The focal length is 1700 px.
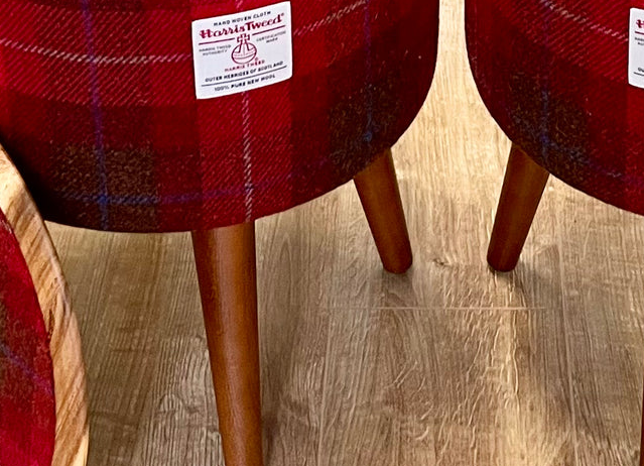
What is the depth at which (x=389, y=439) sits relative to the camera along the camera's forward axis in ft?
4.56

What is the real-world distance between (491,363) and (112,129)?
0.46 m

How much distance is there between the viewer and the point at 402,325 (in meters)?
1.50

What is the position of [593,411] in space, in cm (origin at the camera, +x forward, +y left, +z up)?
(141, -22, -15)

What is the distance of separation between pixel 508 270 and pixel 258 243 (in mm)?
234

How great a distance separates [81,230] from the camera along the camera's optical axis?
1.63 meters

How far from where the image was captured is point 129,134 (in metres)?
1.15

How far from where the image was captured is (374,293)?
1535mm

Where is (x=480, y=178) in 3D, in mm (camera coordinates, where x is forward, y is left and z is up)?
(1663, -155, 54)

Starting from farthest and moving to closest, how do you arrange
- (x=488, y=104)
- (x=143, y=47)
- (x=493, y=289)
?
(x=493, y=289)
(x=488, y=104)
(x=143, y=47)

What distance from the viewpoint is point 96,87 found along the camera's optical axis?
3.69ft

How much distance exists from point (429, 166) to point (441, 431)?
368 mm

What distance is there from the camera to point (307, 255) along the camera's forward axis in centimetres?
158

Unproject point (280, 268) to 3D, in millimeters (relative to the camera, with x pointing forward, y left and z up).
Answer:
(1567, 38, -33)

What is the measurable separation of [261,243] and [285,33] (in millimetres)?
494

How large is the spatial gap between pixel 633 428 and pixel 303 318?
1.02 feet

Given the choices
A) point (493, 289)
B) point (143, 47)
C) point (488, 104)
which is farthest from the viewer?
point (493, 289)

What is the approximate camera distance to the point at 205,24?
1095 mm

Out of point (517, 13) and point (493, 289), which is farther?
point (493, 289)

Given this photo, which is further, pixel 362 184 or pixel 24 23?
pixel 362 184

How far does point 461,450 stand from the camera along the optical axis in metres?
1.37

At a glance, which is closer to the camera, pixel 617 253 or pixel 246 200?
pixel 246 200

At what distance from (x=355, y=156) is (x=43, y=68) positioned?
9.5 inches
